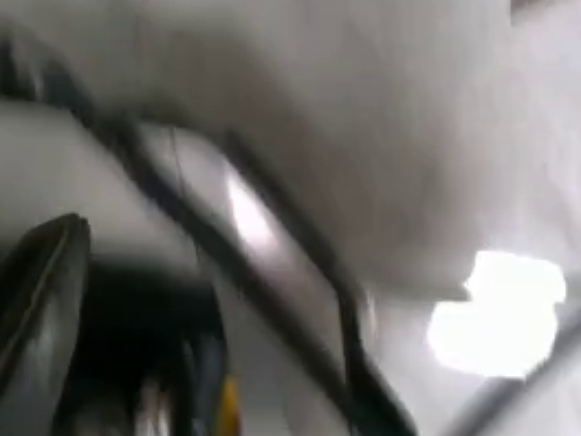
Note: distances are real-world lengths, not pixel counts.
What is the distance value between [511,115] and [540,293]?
180mm

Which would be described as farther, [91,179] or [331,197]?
[331,197]

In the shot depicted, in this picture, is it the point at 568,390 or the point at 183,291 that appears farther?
the point at 568,390

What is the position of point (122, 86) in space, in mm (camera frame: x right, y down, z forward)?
(-168, -132, 741)

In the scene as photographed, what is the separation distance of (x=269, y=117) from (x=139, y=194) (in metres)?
0.26

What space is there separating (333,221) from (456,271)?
0.442ft

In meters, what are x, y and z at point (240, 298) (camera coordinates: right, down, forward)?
(-0.035, 0.059, 0.522)

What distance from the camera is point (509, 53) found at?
0.67 meters

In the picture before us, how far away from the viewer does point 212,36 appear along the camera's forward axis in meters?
0.72

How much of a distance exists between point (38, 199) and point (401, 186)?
34.9 centimetres

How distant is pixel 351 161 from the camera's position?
71.6 cm

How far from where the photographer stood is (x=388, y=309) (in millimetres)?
739

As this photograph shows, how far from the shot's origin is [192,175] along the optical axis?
49.6cm

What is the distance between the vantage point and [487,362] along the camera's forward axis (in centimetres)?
73.2

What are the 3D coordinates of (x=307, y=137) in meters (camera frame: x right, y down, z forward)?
(0.018, -0.079, 0.720)

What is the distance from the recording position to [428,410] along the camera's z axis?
752mm

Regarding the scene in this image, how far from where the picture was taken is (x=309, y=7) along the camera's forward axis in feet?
2.29

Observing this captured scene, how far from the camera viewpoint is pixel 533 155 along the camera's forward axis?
68.5 cm

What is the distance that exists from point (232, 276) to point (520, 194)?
332mm

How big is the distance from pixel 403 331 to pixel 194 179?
1.111ft

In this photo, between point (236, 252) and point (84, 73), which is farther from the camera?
point (84, 73)
